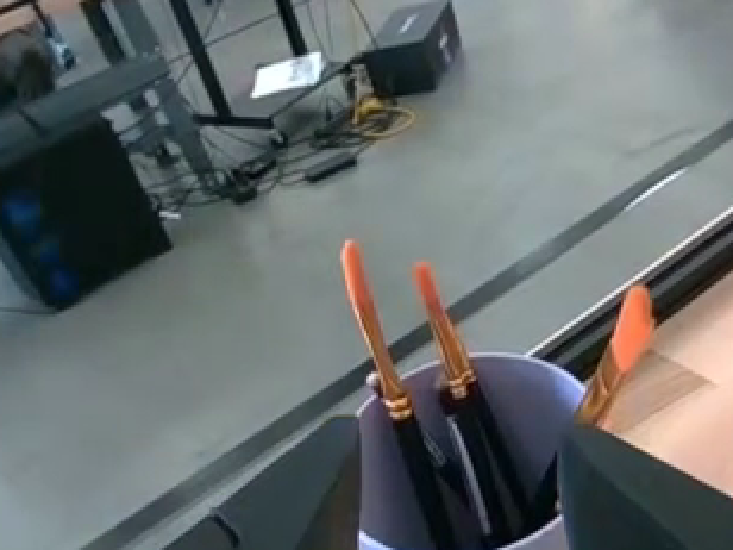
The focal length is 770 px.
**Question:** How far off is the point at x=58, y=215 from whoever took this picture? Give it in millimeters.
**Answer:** about 2408mm

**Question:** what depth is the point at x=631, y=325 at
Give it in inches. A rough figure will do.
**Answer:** about 7in

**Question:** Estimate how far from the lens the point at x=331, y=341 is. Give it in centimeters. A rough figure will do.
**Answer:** about 195cm

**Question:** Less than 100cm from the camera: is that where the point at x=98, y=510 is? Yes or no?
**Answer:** no

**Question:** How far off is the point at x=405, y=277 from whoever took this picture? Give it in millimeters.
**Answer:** about 2102mm

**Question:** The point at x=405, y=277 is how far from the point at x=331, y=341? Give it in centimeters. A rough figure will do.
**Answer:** about 29cm

